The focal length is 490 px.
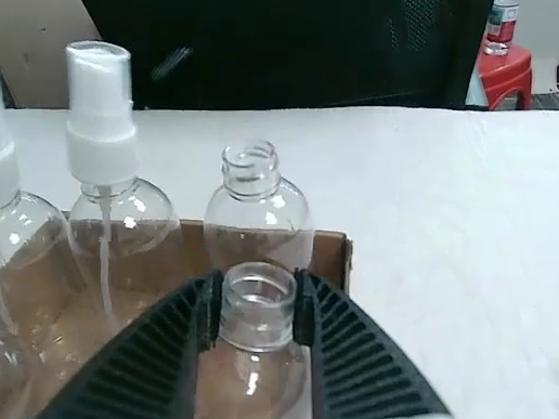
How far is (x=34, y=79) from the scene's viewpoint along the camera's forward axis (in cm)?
110.3

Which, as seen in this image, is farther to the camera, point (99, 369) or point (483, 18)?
point (483, 18)

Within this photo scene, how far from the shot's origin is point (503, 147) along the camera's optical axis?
1.259 ft

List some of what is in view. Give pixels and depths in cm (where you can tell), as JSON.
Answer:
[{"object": "uncapped bottle", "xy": [255, 303]}, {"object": "cardboard box", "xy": [335, 250], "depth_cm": 24.4}]

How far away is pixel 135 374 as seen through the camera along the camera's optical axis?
0.09 meters

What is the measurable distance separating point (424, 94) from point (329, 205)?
0.936ft

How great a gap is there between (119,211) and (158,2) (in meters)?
0.38

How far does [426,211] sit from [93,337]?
0.22m

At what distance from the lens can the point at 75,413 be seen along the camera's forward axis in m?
0.08

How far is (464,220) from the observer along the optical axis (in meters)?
0.32

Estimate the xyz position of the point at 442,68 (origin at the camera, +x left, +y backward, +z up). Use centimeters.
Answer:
(-17.7, -53.6, 15.3)

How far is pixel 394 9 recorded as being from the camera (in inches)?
18.84

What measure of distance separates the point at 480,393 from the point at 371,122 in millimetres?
269

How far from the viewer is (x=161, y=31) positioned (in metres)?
0.52

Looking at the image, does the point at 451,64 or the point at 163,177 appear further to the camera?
the point at 451,64

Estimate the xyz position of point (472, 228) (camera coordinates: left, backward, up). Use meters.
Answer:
(-0.123, -0.310, -0.012)

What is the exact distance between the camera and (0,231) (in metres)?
0.17

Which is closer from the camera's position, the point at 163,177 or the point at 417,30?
the point at 163,177
